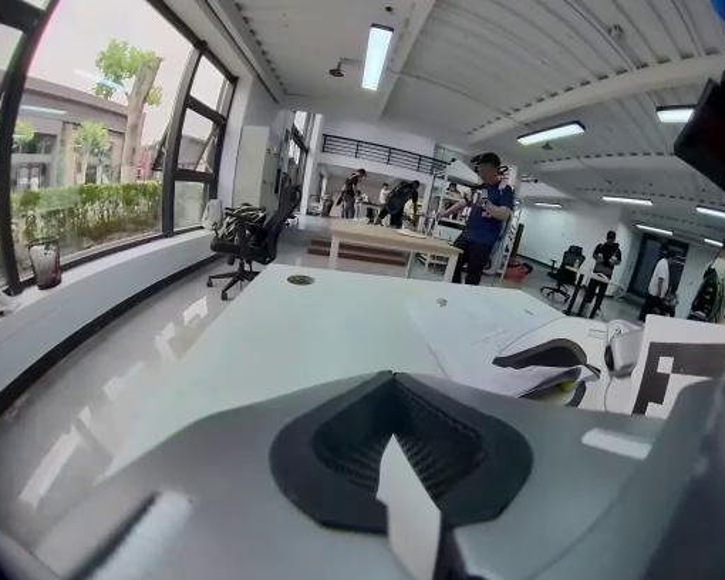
Q1. Now determine: the book @ (484, 323) or point (400, 73), which is farther from the camera?
A1. point (400, 73)

Q2. Checking: how far is point (231, 259) from my camera right now? In centimeters, please. Number only.
A2. 187

Q3. Could you tell me how far apart point (400, 73) and the book @ (484, 323) really are? In centimeters, please. Number only.
A3. 315

Q4. How far from point (250, 94) is point (506, 154)? In centimeters, please. Number only.
A4. 495

Q5. What's the depth to point (283, 218)? In centimeters, please. Number only.
A5. 186

